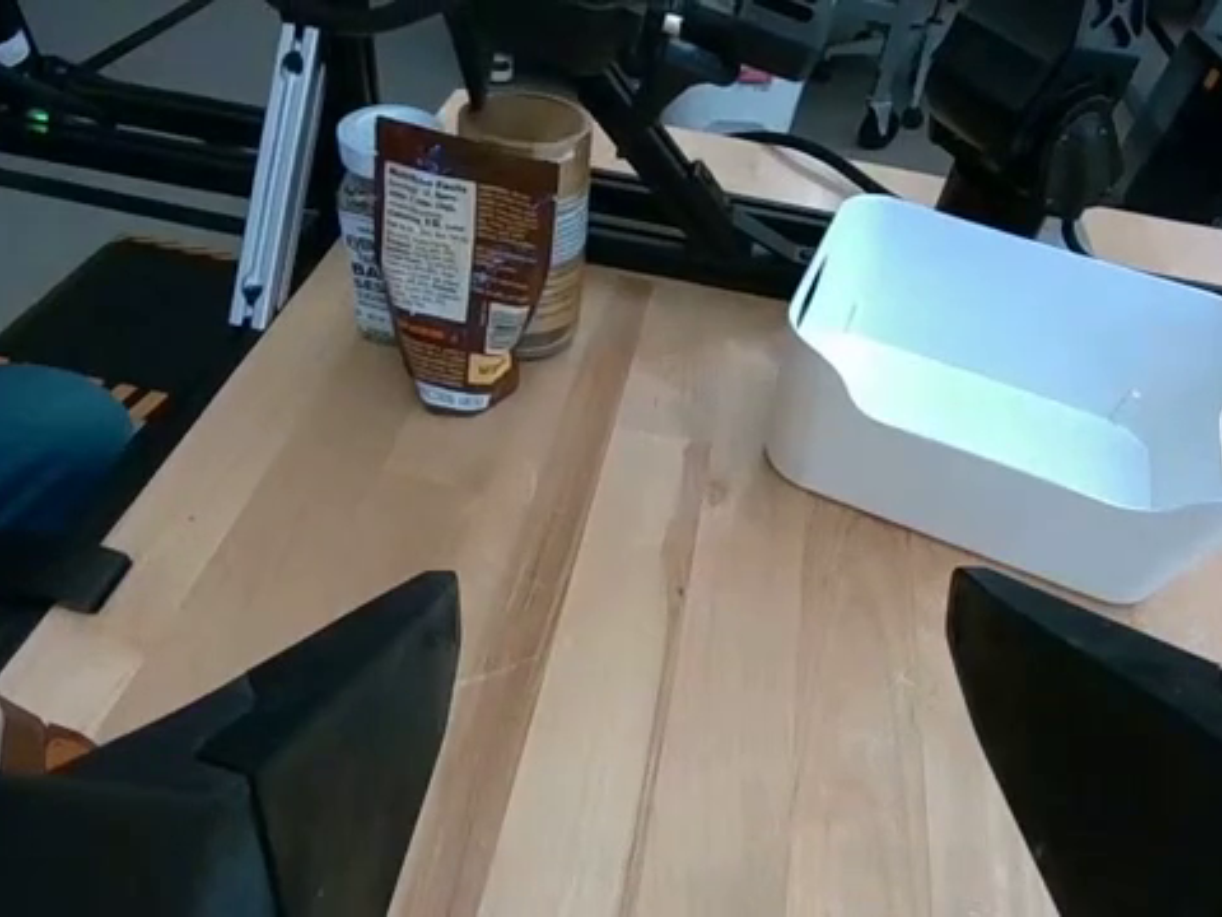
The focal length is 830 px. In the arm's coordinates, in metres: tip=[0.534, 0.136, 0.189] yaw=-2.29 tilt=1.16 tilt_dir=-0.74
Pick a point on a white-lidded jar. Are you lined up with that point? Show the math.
White-lidded jar: at (355, 131)
Where the gripper would land if it went straight down: below the picture
Gap right in the picture: about -0.121 m
Gap up in the picture: about 0.276 m
Picture right, in the arm's axes = (cos(yaw), sin(yaw)) = (cos(-2.29), sin(-2.29)) = (-0.659, -0.752)
Picture up, in the arm's axes = (-sin(yaw), cos(yaw)) = (0.752, -0.659)
Move = gap right * picture right + gap up * picture up = -0.121 * (-0.659, -0.752) + 0.276 * (0.752, -0.659) = (0.287, -0.091) m
Target = tip + move = (0.534, 0.136) + (0.287, -0.091) = (0.821, 0.045) m
Length of the move = sqrt(0.287^2 + (-0.091)^2) = 0.301 m
Lined up (within 0.02 m)? 0.301 >= 0.02, so no
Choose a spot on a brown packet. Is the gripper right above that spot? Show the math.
Brown packet: at (469, 194)
Where the gripper would land if it went straight down: below the picture
Gap right in the picture: about -0.069 m
Gap up in the picture: about 0.248 m
Picture right, in the arm's axes = (cos(yaw), sin(yaw)) = (cos(-2.29), sin(-2.29)) = (-0.659, -0.752)
Picture up, in the arm's axes = (-sin(yaw), cos(yaw)) = (0.752, -0.659)
Move = gap right * picture right + gap up * picture up = -0.069 * (-0.659, -0.752) + 0.248 * (0.752, -0.659) = (0.232, -0.112) m
Target = tip + move = (0.534, 0.136) + (0.232, -0.112) = (0.766, 0.024) m
Length of the move = sqrt(0.232^2 + (-0.112)^2) = 0.258 m
Lined up (within 0.02 m)? 0.258 >= 0.02, so no
